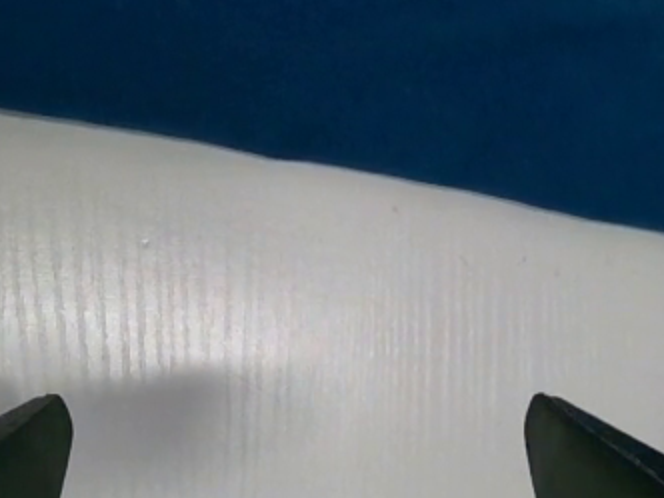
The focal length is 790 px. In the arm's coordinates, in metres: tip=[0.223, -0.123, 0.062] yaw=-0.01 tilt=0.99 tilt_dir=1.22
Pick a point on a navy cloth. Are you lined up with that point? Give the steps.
Navy cloth: at (421, 7)
Where the gripper would land if lowered vertically: (195, 395)
Gap right in the image ≈ 0.066 m
Gap up in the image ≈ 0.110 m
Image right, in the arm's axes = (cos(yaw), sin(yaw)) = (cos(-0.01), sin(-0.01)) = (1.000, -0.010)
Image up, in the arm's axes = (-sin(yaw), cos(yaw)) = (0.010, 1.000)
Move = gap right · image right + gap up · image up = 0.066 · (1.000, -0.010) + 0.110 · (0.010, 1.000) = (0.067, 0.109) m
Goal = tip + move = (0.223, -0.123) + (0.067, 0.109) = (0.290, -0.014) m
Distance to move = √(0.067² + 0.109²) = 0.128 m
Lined up (within 0.02 m)? 0.128 ≥ 0.02, so no
